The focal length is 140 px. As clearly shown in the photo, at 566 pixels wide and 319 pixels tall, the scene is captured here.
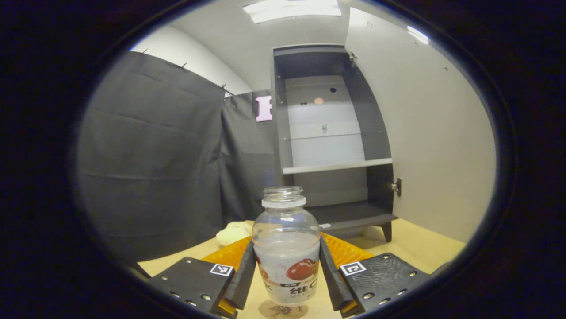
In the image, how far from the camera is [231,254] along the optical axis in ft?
0.31

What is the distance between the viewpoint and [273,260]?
0.314 ft

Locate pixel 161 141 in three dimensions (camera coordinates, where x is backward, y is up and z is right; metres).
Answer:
(-0.860, 0.193, -1.020)

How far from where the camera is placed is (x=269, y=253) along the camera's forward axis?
100 millimetres

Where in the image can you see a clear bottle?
[287,252]

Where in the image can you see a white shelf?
[336,167]

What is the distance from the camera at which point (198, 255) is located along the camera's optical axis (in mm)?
670

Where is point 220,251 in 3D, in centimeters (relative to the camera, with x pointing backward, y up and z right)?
(-9.5, -9.4, -5.7)

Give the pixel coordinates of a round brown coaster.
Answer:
(283, 310)

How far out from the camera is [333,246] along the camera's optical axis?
0.353 ft

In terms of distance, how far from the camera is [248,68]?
7.453 feet

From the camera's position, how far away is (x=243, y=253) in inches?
4.08

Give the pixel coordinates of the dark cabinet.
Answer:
(331, 133)

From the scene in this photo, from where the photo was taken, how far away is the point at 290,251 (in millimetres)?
99
